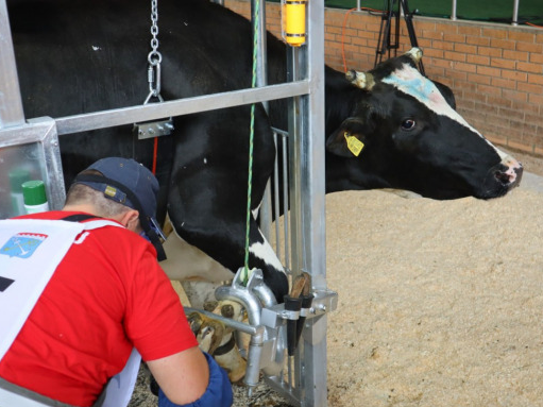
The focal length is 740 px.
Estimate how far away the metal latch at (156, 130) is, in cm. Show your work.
Edges: (136, 131), (173, 126)
Physical size ≈ 13.9 cm
Size in pixels = √((173 − 136)² + (131 − 126)²) = 37 px
Depth = focal length × physical size ÷ size in pixels = 740 × 13.9 ÷ 37 = 278.0 cm
